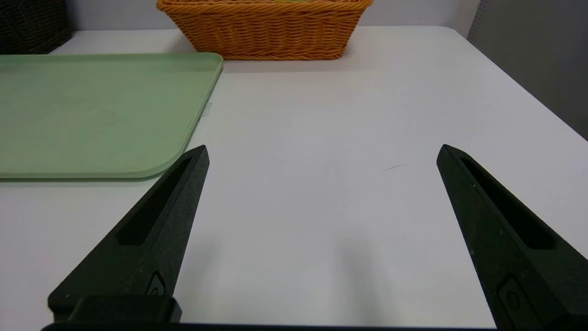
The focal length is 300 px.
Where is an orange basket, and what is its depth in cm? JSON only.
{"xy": [241, 29], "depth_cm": 41.2}
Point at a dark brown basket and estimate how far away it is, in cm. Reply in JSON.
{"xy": [35, 25], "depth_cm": 46.1}
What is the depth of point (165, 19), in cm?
56.8
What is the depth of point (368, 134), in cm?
30.6
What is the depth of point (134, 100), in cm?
36.1
